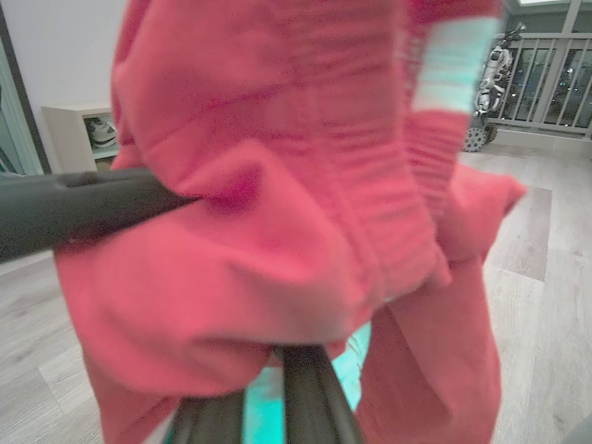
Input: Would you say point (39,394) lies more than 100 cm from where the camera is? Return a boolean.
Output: false
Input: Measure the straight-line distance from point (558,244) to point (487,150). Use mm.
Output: ~1749 mm
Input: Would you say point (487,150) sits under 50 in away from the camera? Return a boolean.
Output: false
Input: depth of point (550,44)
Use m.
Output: ~2.899 m
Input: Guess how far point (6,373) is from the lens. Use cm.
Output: ~68.1 cm
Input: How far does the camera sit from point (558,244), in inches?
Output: ~52.6 in
